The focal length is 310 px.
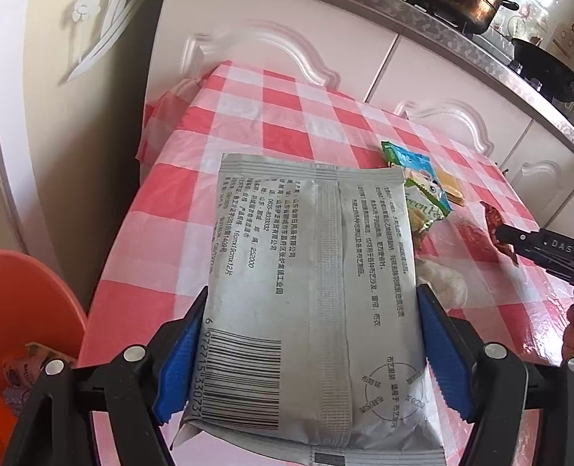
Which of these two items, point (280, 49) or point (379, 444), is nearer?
point (379, 444)

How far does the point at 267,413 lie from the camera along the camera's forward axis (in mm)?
84

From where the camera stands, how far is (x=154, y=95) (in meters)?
0.488

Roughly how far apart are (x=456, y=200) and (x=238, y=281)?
34.3cm

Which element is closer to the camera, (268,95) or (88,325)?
(88,325)

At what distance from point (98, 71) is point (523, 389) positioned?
62.1 cm

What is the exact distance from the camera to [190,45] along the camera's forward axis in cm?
42.9

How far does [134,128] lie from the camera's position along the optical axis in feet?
2.269

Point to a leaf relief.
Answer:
[83,10]

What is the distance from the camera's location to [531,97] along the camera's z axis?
455mm

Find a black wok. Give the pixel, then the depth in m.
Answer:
[552, 72], 0.545 m

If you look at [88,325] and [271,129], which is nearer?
[88,325]

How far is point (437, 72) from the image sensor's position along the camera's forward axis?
465 mm

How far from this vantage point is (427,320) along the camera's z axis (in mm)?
97

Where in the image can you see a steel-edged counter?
(435, 28)

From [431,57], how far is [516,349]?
493 millimetres

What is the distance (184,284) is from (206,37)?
1.432 feet

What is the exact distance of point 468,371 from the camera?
0.065 metres

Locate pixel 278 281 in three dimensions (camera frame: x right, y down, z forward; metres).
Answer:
(-0.003, 0.018, 0.112)

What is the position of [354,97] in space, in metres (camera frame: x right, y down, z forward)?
(0.121, -0.246, 0.511)
